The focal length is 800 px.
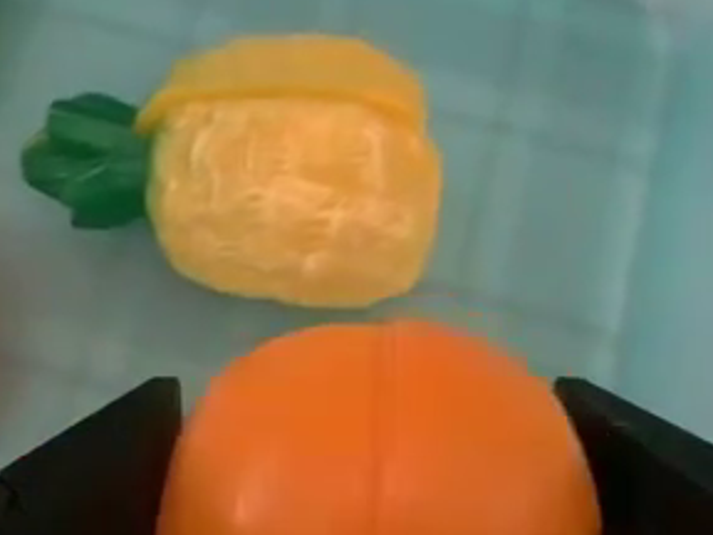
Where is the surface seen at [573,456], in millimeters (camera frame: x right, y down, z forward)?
(23, 20, 87)

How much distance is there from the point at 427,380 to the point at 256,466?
0.02 metres

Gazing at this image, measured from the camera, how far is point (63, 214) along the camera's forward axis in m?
0.17

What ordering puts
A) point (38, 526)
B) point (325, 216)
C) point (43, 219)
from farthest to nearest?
point (43, 219) → point (325, 216) → point (38, 526)

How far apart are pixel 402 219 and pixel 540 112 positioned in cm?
6.6

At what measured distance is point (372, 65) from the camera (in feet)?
0.46

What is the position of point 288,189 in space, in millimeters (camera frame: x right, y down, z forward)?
(-11, -12, 127)

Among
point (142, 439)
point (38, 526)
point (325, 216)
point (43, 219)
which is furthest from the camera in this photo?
point (43, 219)

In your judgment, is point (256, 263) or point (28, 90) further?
point (28, 90)

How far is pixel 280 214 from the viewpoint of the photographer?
5.03 inches

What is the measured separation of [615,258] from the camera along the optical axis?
0.18 m

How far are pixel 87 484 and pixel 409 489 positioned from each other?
0.03m

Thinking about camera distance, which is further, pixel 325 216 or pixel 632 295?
pixel 632 295

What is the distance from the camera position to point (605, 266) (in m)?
0.17

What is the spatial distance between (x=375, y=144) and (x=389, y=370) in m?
0.05

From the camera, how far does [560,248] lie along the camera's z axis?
175 millimetres

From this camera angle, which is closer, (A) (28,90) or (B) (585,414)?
(B) (585,414)

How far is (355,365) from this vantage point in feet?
0.28

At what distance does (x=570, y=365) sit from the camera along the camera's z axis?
6.64 inches

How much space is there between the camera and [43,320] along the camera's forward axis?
16.2cm

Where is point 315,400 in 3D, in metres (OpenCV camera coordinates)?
(-0.004, 0.014, 0.083)

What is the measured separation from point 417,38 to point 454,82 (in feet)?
0.04

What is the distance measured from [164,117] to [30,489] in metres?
0.08
